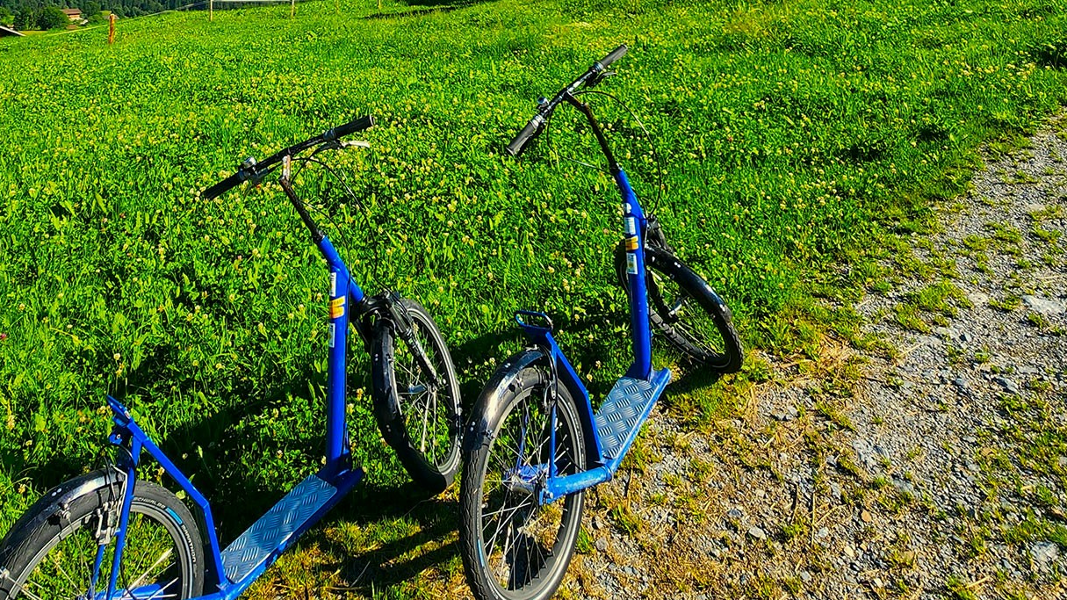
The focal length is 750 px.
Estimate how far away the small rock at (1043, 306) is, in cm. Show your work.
Edges: (1022, 299), (1064, 310)
Actual span ≈ 34.8 cm
Span in pixels = sqrt((1064 - 1022)^2 + (310 - 299)^2) = 43 px
Depth = focal length * actual span / span in pixels = 750 * 34.8 / 43 = 607.0 cm
